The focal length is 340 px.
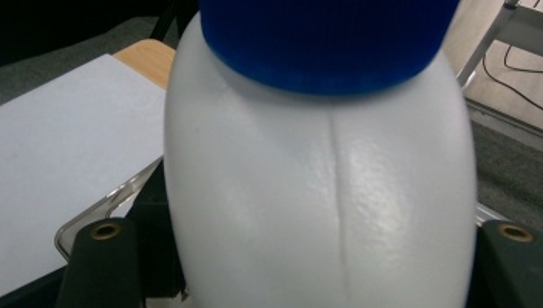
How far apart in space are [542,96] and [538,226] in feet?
2.382

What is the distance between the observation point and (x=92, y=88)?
421 mm

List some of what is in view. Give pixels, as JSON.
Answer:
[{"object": "white bottle", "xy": [323, 219]}, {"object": "blue cap", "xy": [331, 16]}]

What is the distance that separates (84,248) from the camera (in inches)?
2.58

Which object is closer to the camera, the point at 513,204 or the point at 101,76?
the point at 101,76

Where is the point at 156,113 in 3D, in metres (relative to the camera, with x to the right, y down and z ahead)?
(-0.140, -0.049, 0.404)

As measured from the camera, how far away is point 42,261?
0.281 metres

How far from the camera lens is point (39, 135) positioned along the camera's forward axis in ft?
1.200

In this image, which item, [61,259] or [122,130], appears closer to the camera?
[61,259]

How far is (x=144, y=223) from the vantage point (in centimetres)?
7.6

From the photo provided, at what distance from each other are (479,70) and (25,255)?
1.837 meters

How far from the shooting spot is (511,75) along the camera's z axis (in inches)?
63.06

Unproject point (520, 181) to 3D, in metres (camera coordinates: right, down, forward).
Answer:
(0.863, 0.096, 1.203)

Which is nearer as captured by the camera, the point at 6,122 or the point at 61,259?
the point at 61,259

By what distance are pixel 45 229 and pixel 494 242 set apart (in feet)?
1.130

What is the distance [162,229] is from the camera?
0.077 metres

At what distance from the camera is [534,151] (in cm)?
130.0

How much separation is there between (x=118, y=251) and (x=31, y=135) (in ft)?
1.268
